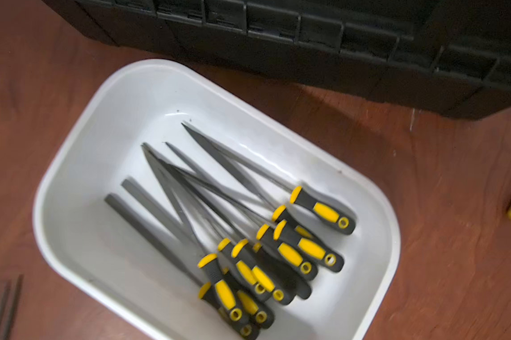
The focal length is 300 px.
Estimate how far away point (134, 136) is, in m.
0.269
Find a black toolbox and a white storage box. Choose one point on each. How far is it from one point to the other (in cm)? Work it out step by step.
Black toolbox: pixel (458, 26), depth ≈ 14.4 cm
White storage box: pixel (155, 94), depth ≈ 25.2 cm
Difference across the image ≈ 19.3 cm
Depth difference = 25.2 - 14.4 = 10.8 cm
Total distance = √(difference across the image² + depth difference²) = √(19.3² + 10.8²) = 22.1 cm
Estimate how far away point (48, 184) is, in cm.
21.9
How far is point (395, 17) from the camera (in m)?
0.159
